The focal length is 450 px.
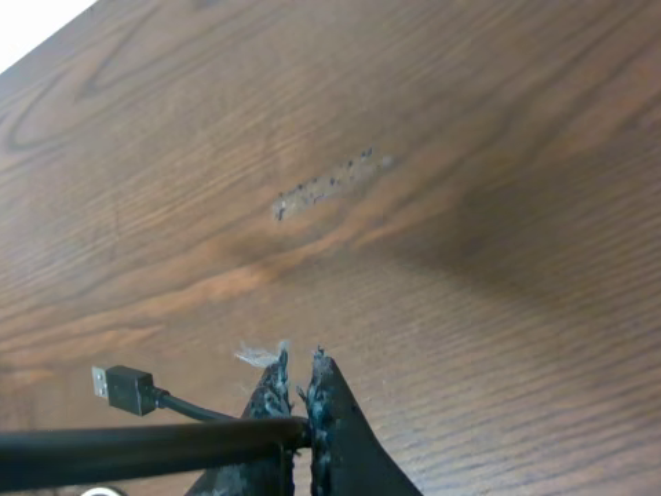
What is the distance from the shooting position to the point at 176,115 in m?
0.34

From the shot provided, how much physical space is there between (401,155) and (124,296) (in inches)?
8.45

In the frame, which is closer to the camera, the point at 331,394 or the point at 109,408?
the point at 331,394

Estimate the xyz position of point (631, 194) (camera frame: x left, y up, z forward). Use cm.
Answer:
(-14.0, 2.5, 22.0)

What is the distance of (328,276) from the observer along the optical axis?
0.858 ft

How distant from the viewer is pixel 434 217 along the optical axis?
24.9cm

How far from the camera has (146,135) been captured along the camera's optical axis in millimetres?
344

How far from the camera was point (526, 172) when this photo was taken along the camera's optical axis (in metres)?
0.24

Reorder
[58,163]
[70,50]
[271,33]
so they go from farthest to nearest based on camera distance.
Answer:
[70,50], [58,163], [271,33]

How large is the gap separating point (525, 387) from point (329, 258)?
0.389 ft

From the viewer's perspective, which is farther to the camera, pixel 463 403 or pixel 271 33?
pixel 271 33

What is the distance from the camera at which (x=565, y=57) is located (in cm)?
24.7

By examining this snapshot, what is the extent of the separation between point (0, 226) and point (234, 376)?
288 mm

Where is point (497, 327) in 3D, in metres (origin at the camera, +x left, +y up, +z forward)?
(-0.081, -0.038, 0.225)

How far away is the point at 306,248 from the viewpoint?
27.1 cm

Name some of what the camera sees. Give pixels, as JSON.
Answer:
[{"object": "black cable", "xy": [102, 451]}, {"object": "plug", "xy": [120, 389]}]

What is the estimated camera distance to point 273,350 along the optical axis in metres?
0.26

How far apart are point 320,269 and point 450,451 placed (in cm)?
11.5
